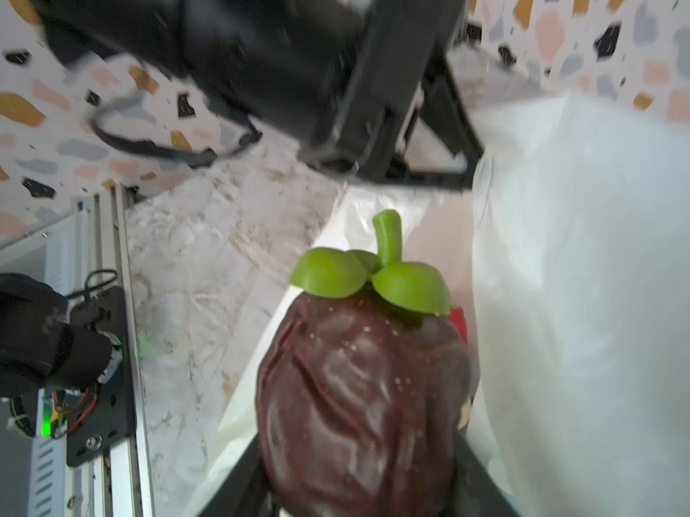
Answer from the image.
The range from the camera to pixel [71, 291] is 0.449 meters.
Pixel [142, 487] is at a depth of 0.314 meters.
Seen from the camera, pixel [459, 120] lies at a depth of 0.140 meters.
Going straight from pixel [21, 19] to pixel [459, 120] covers 0.546 meters.
The z-distance from the camera to pixel [48, 336] is 0.293 meters.
Out of pixel [99, 37] and pixel [21, 19], the one further from the camera is pixel [21, 19].
The camera sees pixel [653, 79] at a depth of 0.362 meters.
